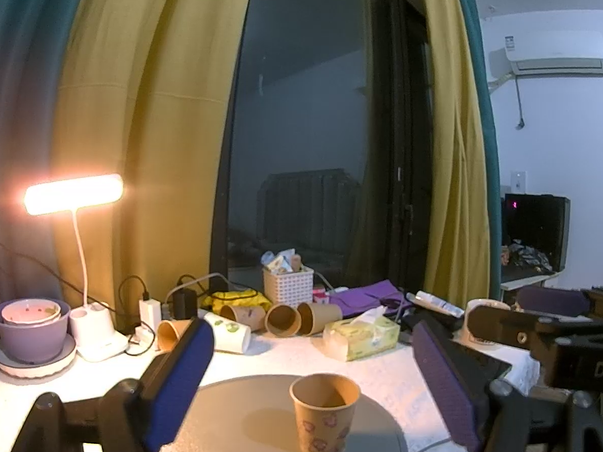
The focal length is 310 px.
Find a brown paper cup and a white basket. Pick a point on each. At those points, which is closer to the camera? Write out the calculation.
Brown paper cup: pixel (325, 399), depth ≈ 32.7 cm
White basket: pixel (291, 290), depth ≈ 71.1 cm
Compare the depths: 32.7 < 71.1
Closer to the camera: brown paper cup
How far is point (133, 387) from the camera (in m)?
0.075
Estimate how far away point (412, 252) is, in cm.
128.0
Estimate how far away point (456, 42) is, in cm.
110.6
